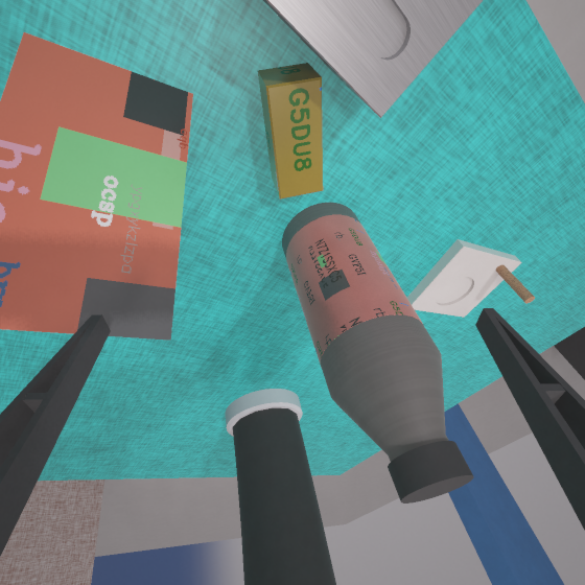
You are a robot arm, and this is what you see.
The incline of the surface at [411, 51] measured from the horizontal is 1 degree.
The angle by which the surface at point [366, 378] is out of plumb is 25 degrees.
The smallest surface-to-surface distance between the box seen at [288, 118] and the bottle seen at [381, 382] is 2.4 cm.
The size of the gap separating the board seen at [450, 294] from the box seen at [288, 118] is 14.5 cm.
